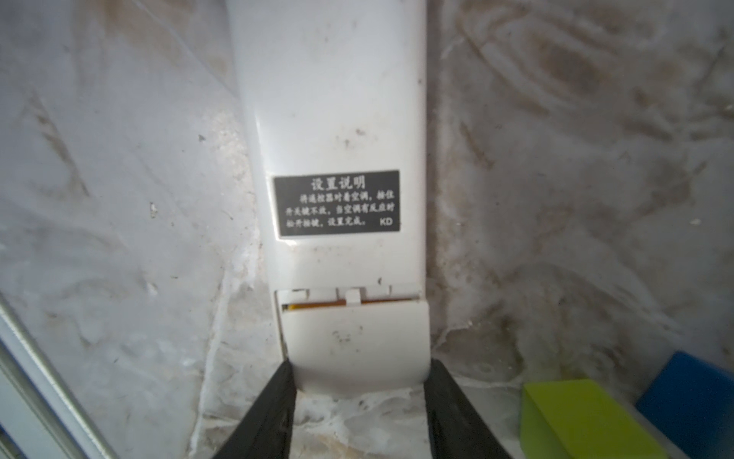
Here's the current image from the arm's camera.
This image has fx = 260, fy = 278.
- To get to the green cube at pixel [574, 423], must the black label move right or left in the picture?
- right
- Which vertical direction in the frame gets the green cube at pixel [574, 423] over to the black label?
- up
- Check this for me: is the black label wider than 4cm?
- nope
